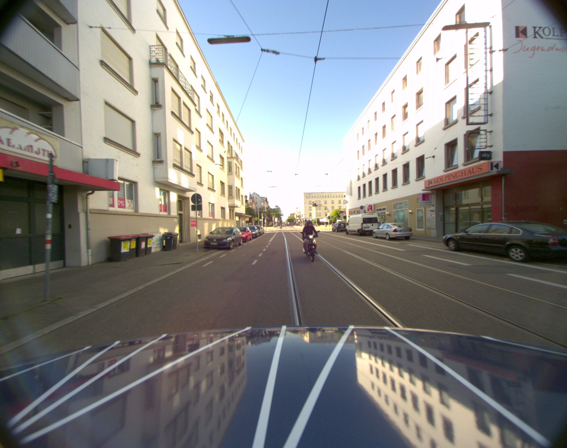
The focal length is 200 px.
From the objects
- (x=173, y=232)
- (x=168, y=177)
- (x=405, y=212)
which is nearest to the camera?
(x=168, y=177)

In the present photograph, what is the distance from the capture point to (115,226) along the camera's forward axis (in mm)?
8896

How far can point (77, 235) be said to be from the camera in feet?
23.9

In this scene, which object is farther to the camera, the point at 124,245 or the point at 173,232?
the point at 173,232

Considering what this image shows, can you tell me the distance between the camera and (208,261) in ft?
31.2

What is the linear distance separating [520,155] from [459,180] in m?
2.75

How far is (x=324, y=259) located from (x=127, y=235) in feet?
31.0

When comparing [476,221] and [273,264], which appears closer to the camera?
[273,264]

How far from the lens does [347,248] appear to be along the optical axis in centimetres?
1271

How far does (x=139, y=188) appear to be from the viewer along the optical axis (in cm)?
1042

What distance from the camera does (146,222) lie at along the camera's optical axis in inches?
428

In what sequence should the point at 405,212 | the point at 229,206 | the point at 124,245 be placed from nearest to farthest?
the point at 124,245 < the point at 405,212 < the point at 229,206

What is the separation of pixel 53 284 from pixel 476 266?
548 inches

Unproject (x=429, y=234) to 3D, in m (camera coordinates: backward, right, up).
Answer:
(-17.06, 12.41, -0.70)

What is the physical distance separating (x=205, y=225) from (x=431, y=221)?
65.7ft

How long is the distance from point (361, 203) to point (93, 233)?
103 ft

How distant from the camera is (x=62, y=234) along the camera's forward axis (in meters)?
7.18

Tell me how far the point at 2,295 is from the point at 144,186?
715cm

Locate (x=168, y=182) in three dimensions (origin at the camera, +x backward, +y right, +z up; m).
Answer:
(-11.71, -6.85, 2.57)

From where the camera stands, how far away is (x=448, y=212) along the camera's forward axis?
16.1 meters

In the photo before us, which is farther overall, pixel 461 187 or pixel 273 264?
pixel 461 187

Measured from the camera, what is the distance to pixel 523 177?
440 inches

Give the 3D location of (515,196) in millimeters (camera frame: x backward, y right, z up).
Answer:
(-11229, 12996, 1668)
